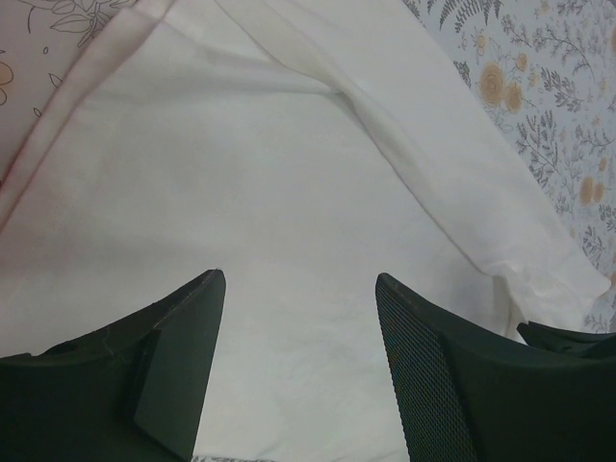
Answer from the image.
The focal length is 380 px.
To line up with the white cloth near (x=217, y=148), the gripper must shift left.
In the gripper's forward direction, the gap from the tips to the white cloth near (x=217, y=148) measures four inches.
